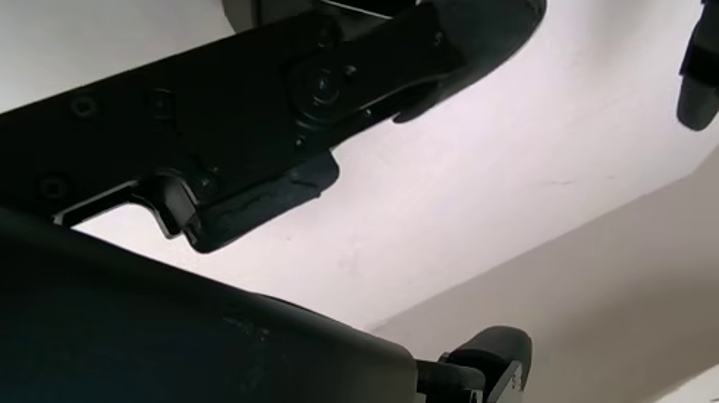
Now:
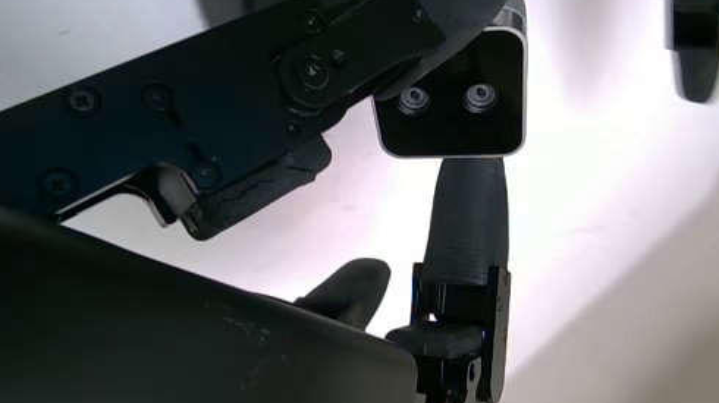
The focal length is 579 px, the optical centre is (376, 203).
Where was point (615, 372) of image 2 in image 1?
[552, 305]
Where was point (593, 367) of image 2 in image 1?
[533, 296]
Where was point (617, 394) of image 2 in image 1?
[546, 324]
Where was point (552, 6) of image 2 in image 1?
out of view
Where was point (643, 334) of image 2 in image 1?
[589, 279]
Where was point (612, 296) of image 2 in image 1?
[569, 243]
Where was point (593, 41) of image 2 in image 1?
[616, 22]
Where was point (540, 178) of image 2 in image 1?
[525, 134]
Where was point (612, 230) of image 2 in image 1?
[585, 189]
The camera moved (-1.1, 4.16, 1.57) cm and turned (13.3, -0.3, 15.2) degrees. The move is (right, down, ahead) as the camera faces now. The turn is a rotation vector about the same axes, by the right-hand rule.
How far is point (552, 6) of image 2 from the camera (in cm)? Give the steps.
Match in image 1: out of view, so can't triangulate
Depth by eye ≈ 34.4 cm
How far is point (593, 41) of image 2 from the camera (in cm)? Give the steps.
Match in image 1: (616, 22)
Lens distortion: small
Corrected for the turn = (616, 22) rotated by (-13.3, 0.3, -15.2) degrees = (571, 107)
Shift in y = 107 − 41 = 66 px
Pixels from centre = 107 − 203 = -96 px
Depth = (focal length × move down − pixels from centre × move ahead) ÷ shift = (579 × 4.16 − (-96) × 1.57) ÷ 66 = (2408.64 − (-150.72)) ÷ 66 = 2559.36 ÷ 66 = 38.8 cm
